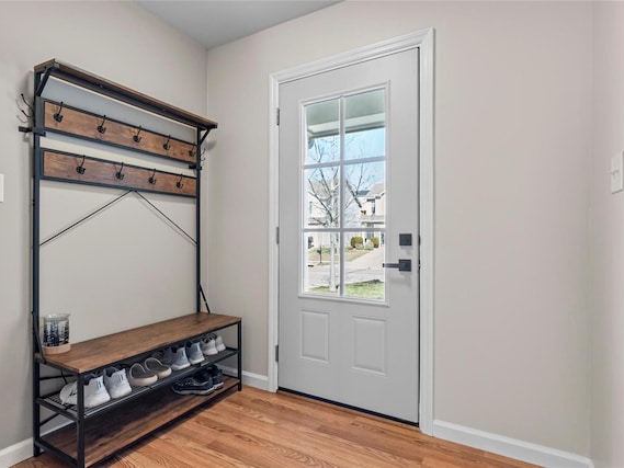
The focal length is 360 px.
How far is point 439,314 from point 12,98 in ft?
7.58

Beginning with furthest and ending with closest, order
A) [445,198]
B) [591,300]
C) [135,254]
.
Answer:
[135,254], [445,198], [591,300]

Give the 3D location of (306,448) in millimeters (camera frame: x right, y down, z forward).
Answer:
(-27, 1055, 1777)

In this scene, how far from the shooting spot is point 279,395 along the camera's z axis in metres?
2.37

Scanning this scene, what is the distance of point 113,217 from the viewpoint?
6.91 ft

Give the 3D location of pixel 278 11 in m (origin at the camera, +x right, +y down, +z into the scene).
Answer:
(-0.22, -1.41, 2.29)

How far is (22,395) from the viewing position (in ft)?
5.59

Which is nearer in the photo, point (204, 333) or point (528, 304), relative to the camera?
point (528, 304)

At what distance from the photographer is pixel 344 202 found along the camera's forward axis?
2.20m

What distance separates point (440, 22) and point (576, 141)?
911 mm

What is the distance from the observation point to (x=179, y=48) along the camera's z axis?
99.6 inches

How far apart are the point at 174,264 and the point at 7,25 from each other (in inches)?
58.9

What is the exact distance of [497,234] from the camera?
1.76 metres

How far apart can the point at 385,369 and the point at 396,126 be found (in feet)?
4.50

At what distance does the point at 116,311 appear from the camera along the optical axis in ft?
6.93

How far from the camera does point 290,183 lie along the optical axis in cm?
238

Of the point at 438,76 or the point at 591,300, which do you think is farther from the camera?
the point at 438,76

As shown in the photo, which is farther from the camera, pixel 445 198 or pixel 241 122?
pixel 241 122

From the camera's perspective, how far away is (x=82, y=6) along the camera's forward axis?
1954mm

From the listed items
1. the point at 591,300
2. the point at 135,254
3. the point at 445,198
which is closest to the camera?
the point at 591,300

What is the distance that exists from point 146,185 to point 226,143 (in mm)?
667

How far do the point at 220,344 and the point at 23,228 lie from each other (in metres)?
1.29

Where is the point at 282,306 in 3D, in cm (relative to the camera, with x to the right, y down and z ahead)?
(-20, 48, 241)
